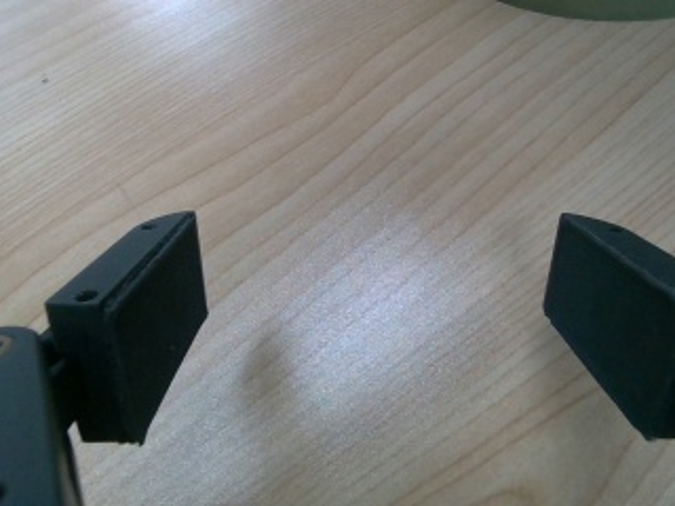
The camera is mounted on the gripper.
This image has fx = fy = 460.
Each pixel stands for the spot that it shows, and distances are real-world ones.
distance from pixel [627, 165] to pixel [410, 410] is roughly 0.096 m
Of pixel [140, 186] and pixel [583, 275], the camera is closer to pixel [583, 275].
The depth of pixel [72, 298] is 0.070 m.
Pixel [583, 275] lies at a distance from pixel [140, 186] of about 0.130 m.
